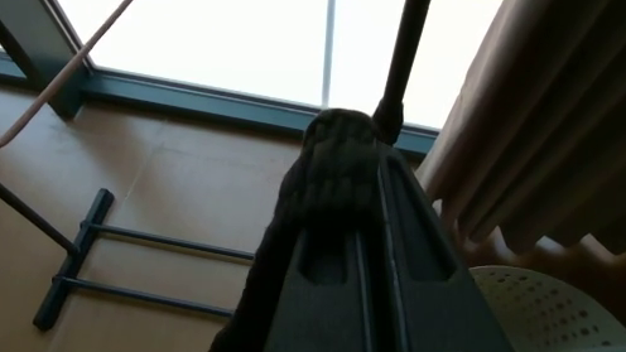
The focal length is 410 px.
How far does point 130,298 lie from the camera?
1.12 metres

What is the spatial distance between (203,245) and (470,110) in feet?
2.68

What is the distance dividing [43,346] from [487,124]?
3.892ft

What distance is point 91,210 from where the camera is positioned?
47.93 inches

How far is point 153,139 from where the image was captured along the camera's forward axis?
1391 millimetres

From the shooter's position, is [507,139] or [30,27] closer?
[507,139]

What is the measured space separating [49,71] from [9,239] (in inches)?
20.59

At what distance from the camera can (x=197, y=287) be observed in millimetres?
1143

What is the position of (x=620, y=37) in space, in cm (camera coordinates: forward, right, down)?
(62.3, 49.2, -22.2)

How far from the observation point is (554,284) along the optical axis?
2.834 feet

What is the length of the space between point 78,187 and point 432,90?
3.876 feet

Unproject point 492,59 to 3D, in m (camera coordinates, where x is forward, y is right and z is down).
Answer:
(0.693, 0.313, -0.202)

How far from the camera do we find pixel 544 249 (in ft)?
3.99

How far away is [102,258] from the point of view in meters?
1.18

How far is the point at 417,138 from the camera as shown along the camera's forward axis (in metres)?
1.40

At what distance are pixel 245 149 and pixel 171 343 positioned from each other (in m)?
0.62

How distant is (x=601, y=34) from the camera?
642 millimetres

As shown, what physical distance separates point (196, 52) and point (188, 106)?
0.20 m

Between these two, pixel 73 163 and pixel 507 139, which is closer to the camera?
pixel 507 139

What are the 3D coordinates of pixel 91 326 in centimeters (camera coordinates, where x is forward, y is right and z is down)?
(108.2, -57.4, 39.0)
